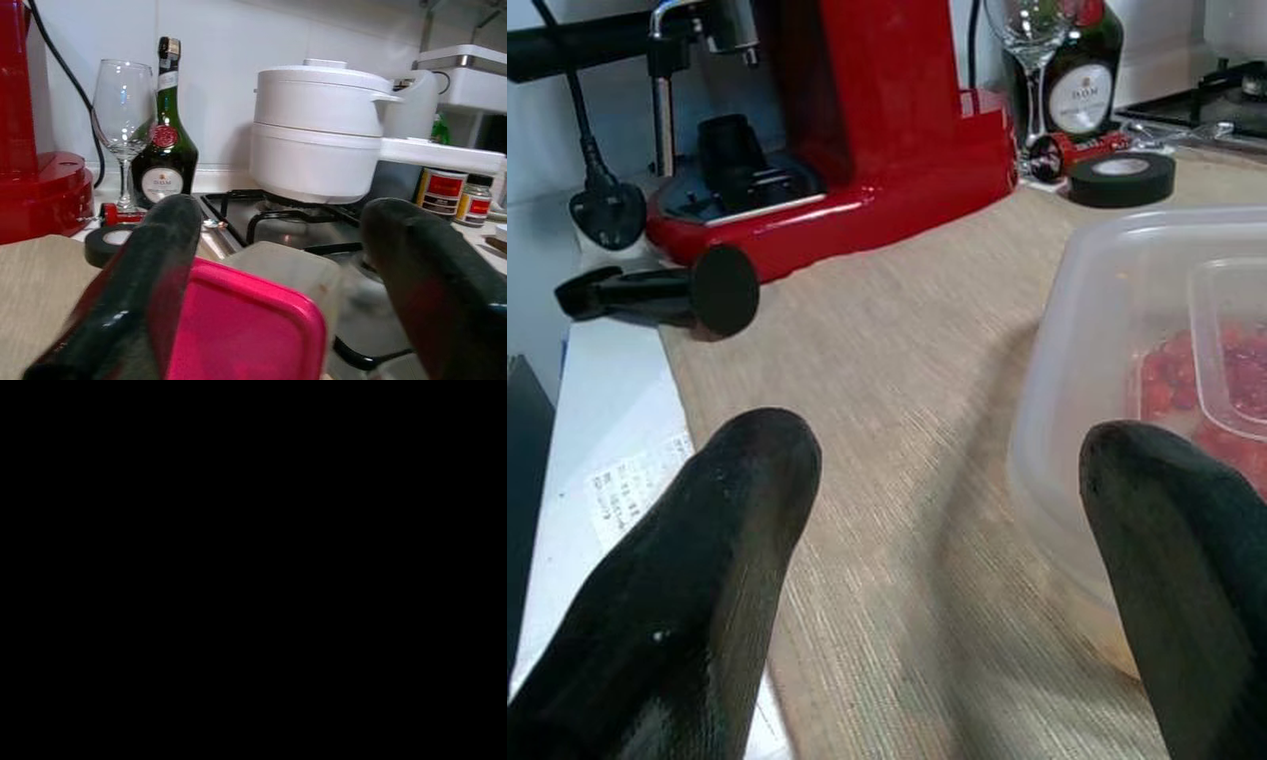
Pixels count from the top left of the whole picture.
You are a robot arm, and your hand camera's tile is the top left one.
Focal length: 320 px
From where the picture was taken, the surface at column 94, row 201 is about 17 inches away.
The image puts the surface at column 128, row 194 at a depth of 17 inches.
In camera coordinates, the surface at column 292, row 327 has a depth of 4 inches.
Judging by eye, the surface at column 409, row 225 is 3 inches from the camera.
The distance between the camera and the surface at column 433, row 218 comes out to 3 inches.
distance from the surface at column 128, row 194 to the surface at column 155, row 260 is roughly 16 inches
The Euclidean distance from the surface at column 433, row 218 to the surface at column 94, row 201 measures 18 inches.
